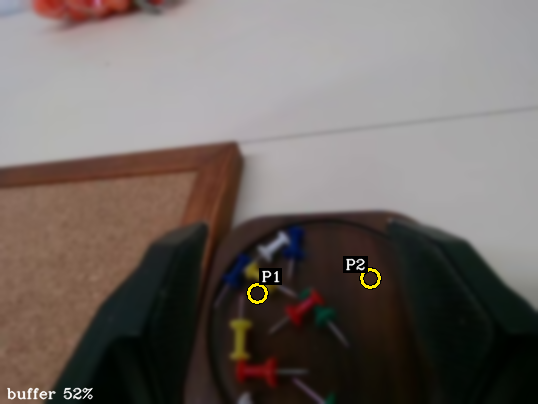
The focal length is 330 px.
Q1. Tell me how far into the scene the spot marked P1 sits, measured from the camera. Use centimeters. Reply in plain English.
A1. Seen from the camera, the spot marked P1 lies at a depth of 13.6 cm.

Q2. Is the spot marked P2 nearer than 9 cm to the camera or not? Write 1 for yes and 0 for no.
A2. 0

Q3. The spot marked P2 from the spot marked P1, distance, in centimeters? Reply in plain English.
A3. As the crow flies, the spot marked P2 to the spot marked P1 is 4.6 cm.

